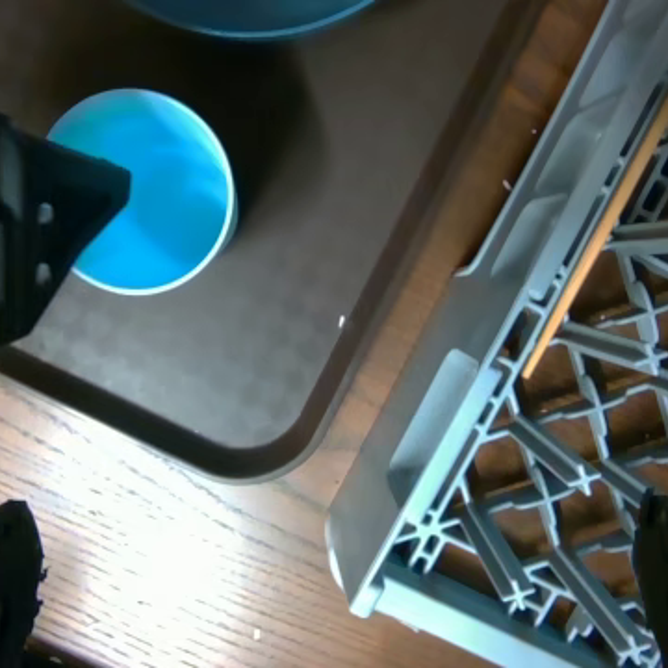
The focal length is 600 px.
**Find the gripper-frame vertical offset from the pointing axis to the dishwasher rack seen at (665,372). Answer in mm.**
The gripper should go 73mm down.

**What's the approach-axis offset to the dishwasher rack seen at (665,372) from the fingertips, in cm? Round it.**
The dishwasher rack seen at (665,372) is 19cm ahead.

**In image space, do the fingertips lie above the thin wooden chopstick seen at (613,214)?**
Nope.

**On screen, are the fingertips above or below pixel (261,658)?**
The fingertips appear above pixel (261,658) in the frame.

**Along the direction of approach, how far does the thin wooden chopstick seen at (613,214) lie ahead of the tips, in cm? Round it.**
15cm along the approach axis.

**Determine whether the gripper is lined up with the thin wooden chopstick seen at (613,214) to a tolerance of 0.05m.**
nope

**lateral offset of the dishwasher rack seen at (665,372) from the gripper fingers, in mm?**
My estimate is 170mm right.

